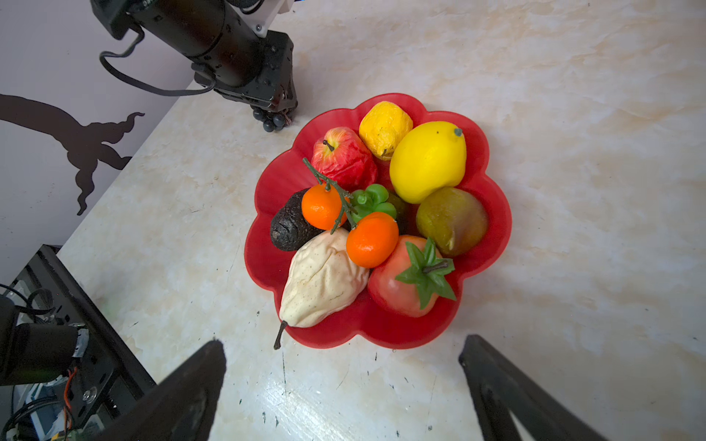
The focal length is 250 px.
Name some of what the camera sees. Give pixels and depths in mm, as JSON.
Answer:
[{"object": "big lemon", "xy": [425, 160], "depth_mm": 207}, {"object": "small lemon", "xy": [383, 128], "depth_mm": 252}, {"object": "red fruit bowl", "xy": [267, 263], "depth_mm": 259}, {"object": "fig", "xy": [450, 219], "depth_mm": 183}, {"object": "red apple", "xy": [344, 160], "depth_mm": 250}, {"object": "dark avocado", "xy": [288, 229], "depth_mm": 234}]

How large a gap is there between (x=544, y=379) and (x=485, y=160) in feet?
0.535

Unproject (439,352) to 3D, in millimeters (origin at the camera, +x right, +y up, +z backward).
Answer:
(82, -113, -212)

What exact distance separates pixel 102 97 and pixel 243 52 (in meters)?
0.518

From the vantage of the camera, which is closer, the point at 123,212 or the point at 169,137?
the point at 123,212

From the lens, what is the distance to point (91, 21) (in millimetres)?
484

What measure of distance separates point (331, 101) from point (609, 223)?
0.355 metres

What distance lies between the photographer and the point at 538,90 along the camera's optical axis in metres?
0.282

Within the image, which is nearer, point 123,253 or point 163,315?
point 163,315

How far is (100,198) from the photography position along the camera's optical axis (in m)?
0.515

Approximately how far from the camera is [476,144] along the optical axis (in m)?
0.226

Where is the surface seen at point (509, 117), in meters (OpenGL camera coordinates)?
(0.189, 0.100, -0.281)

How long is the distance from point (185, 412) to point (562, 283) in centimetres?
26.1

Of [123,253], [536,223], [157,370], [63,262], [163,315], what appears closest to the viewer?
[536,223]

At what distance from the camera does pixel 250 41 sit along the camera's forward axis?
239 millimetres

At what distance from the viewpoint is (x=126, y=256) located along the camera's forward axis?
40.7 cm

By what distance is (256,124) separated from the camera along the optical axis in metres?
0.438

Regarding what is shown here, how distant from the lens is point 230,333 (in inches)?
11.25
